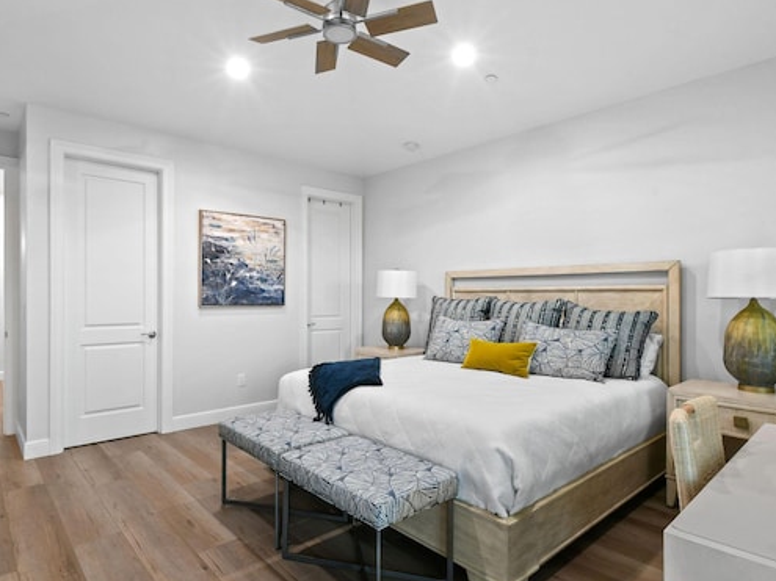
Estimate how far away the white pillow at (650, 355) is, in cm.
311.7
